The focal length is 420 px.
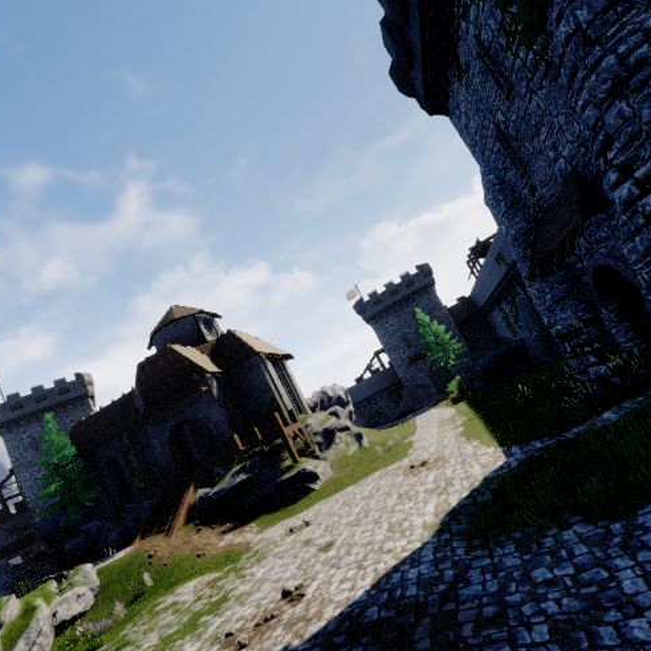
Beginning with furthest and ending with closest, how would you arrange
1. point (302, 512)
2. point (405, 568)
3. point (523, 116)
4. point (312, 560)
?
point (302, 512), point (523, 116), point (312, 560), point (405, 568)

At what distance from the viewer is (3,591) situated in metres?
23.3

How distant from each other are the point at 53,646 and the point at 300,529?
1036 centimetres

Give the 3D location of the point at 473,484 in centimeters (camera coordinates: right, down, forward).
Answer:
(406, 445, 1168)

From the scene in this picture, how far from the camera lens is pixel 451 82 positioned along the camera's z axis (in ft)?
57.5

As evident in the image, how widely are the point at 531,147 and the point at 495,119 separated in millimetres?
2162

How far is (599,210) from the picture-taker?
35.8ft

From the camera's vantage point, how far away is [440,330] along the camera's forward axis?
167 ft

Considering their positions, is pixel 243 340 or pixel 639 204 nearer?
pixel 639 204

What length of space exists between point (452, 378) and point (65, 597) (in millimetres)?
51756

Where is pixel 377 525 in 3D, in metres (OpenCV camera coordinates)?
(1.40, 5.62, 11.52)

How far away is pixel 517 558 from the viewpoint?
7205 millimetres

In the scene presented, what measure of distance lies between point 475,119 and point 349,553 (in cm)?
1594

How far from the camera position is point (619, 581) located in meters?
5.57

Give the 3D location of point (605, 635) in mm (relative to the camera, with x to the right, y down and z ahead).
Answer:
(3118, 3498, 4705)

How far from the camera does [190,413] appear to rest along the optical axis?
94.0 feet

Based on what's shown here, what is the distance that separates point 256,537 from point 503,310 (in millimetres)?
38193

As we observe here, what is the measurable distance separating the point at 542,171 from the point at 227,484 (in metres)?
19.9

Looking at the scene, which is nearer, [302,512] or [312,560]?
[312,560]

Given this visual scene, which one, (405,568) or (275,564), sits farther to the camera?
(275,564)

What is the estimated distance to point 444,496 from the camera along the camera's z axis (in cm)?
1177

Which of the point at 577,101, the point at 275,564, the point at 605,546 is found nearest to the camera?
the point at 605,546

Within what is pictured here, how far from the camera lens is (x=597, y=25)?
918cm
